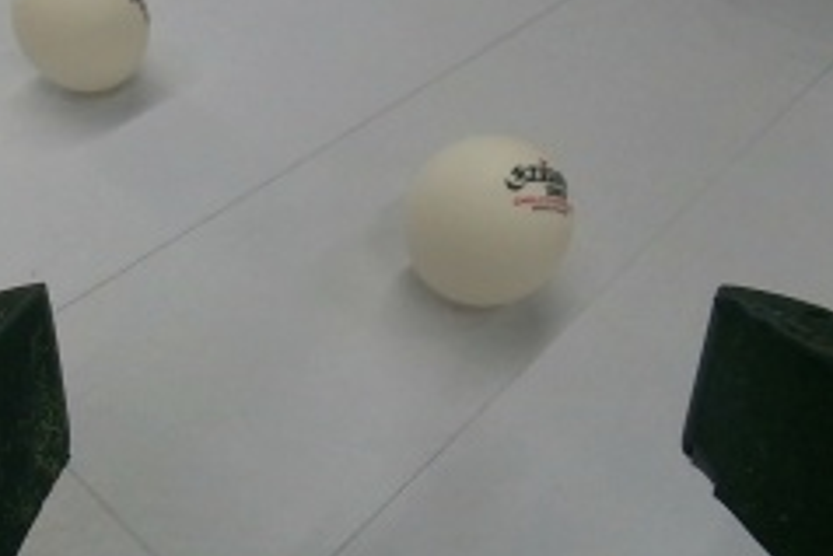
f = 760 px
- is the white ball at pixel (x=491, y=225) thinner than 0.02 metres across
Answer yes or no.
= No
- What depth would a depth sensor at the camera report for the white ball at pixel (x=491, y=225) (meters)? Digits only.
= 0.163
